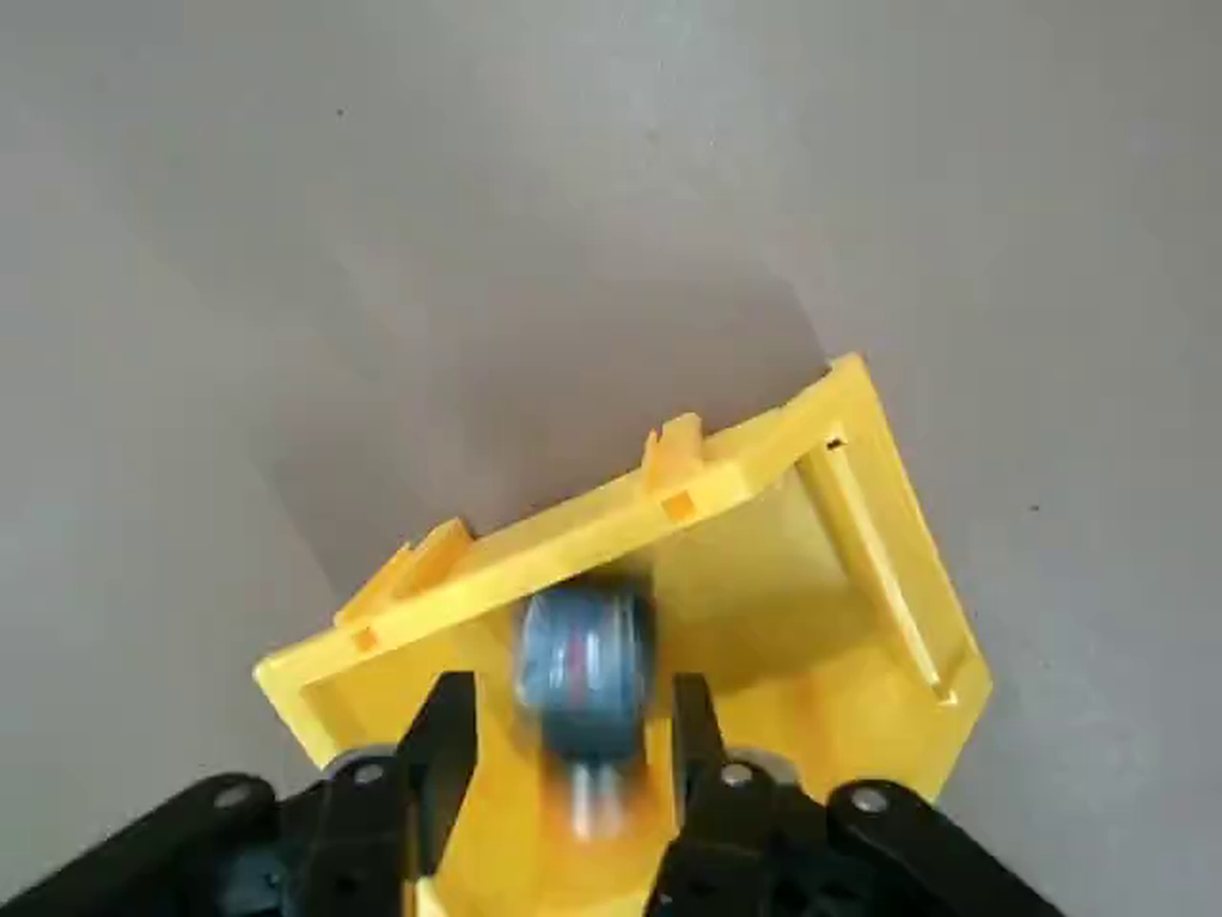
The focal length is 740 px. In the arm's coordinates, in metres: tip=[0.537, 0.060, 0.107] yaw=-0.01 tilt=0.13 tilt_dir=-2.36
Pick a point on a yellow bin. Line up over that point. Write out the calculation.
Yellow bin: pixel (778, 539)
Where the gripper would land: (611, 587)
Offset right in the image ≈ 0.052 m
Offset up in the image ≈ 0.008 m
Image right, in the arm's axes = (cos(yaw), sin(yaw)) = (cos(-0.01), sin(-0.01)) = (1.000, -0.010)
Image up, in the arm's axes = (-sin(yaw), cos(yaw)) = (0.010, 1.000)
Move = offset right * image right + offset up * image up = 0.052 * (1.000, -0.010) + 0.008 * (0.010, 1.000) = (0.052, 0.007) m
New position = tip + move = (0.537, 0.060) + (0.052, 0.007) = (0.589, 0.067) m
Distance to move = sqrt(0.052^2 + 0.007^2) = 0.052 m
Lined up before moving (within 0.02 m)? 0.052 >= 0.02, so no
